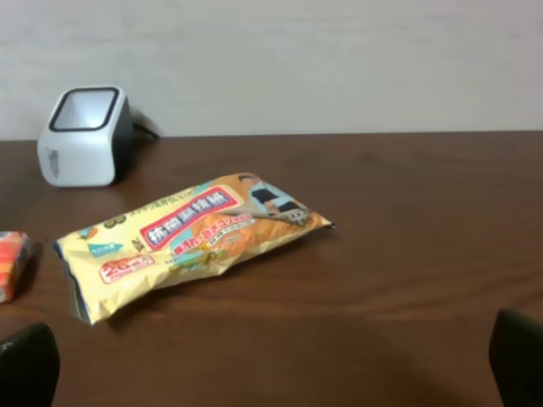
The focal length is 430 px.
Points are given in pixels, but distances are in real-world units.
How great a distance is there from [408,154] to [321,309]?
29.5cm

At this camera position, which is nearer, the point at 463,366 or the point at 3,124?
the point at 463,366

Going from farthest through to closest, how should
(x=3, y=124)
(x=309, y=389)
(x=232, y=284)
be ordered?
(x=3, y=124), (x=232, y=284), (x=309, y=389)

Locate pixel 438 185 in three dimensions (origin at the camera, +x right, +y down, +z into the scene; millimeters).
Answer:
(184, -20, 472)

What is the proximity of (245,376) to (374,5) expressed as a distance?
447 mm

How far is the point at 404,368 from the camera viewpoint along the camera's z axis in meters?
0.276

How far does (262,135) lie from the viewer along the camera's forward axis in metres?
0.610

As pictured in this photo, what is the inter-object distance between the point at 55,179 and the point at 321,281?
0.333 m

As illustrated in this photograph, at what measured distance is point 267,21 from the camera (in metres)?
0.527

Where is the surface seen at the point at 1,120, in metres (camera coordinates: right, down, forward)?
(-0.392, -0.121, 0.608)

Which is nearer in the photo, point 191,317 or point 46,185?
point 191,317

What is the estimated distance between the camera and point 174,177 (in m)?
0.510

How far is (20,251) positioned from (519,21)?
60.2 centimetres

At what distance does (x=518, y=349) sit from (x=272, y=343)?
8.96 inches

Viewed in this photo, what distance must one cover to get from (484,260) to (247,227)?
203 millimetres

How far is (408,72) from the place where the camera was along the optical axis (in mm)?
556

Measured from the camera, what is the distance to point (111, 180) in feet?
1.603

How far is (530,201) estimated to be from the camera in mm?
439

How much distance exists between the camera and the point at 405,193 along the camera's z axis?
0.461 m

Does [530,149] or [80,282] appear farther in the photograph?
[530,149]

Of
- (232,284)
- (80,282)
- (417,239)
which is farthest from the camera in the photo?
(417,239)

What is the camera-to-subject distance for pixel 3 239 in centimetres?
36.2

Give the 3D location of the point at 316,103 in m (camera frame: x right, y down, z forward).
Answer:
(0.061, -0.137, 0.582)
